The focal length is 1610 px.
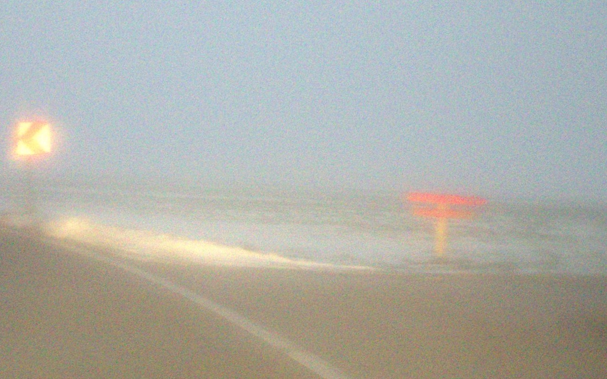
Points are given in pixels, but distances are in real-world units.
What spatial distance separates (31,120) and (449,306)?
39.6ft

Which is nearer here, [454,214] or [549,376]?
[549,376]

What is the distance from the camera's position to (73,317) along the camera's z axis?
13.7 meters

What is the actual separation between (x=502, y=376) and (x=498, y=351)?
807 millimetres

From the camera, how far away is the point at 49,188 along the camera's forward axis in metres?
24.9

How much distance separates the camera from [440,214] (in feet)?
72.7

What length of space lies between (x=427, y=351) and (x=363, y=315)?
191 centimetres

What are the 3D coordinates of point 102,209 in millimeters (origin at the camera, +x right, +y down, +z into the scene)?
(-3128, 314, 24971)

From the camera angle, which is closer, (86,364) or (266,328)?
(86,364)

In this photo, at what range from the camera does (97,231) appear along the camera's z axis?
68.5 ft

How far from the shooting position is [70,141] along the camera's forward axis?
979 inches

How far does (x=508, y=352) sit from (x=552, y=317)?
218 centimetres

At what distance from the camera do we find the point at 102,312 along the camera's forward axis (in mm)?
13622

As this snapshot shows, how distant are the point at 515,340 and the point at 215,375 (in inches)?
109

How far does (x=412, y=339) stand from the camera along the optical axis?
1213 cm

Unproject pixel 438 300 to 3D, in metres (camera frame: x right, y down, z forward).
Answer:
(1.21, 0.99, 14.56)

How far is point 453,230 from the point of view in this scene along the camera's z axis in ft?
73.1

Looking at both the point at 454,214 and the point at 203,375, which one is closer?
the point at 203,375

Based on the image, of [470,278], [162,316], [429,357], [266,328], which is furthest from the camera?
[470,278]

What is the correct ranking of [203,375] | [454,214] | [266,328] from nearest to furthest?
[203,375] → [266,328] → [454,214]

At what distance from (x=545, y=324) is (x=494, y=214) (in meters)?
9.53

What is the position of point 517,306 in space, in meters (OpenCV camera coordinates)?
(1.87, 1.02, 14.21)

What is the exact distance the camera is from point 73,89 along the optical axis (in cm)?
2490
